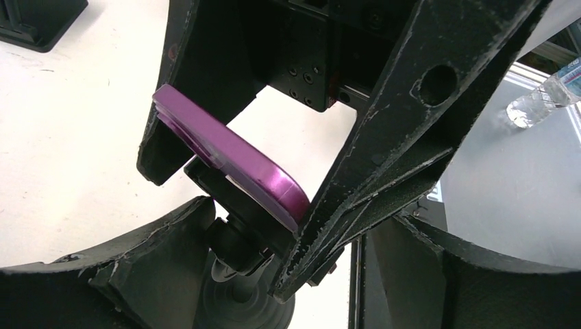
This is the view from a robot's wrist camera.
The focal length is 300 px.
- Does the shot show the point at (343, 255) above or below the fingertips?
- In the shot, the point at (343, 255) is below the fingertips.
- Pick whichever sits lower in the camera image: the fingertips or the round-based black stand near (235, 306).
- The round-based black stand near (235, 306) is lower in the camera image.
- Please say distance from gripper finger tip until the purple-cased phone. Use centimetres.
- That's about 6.6 centimetres.
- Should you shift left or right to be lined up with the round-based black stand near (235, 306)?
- Left, I think.
